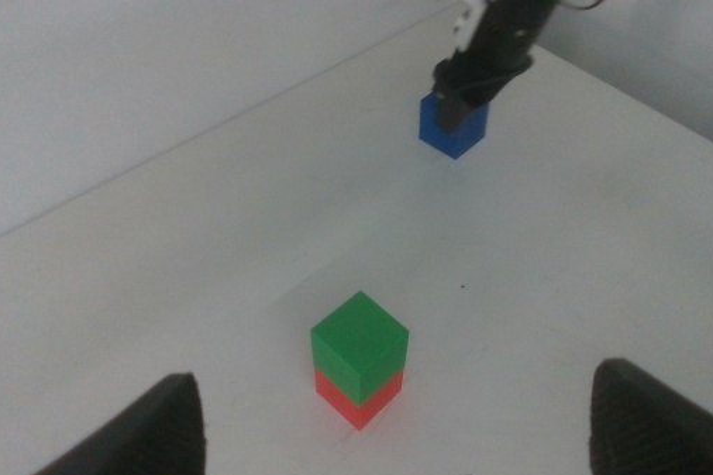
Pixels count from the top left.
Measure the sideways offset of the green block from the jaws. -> Left: 18 mm.
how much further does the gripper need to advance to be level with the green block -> 289 mm.
